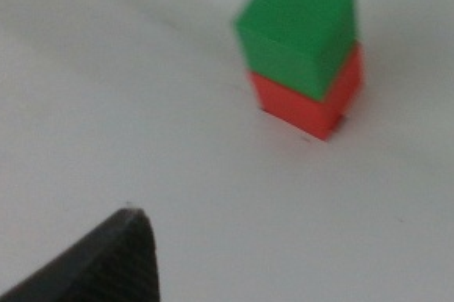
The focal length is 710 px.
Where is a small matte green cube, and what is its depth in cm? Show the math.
Location: (295, 24)
Edges: (248, 4), (349, 51)
Size in the image = sqrt((349 - 248)^2 + (51 - 4)^2) = 111 px
Actual size: about 6.4 cm
Depth = focal length * actual size / size in the image = 710 * 6.4 / 111 = 40.9 cm
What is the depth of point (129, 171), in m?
0.455
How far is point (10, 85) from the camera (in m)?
0.492
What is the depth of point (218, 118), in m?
0.468
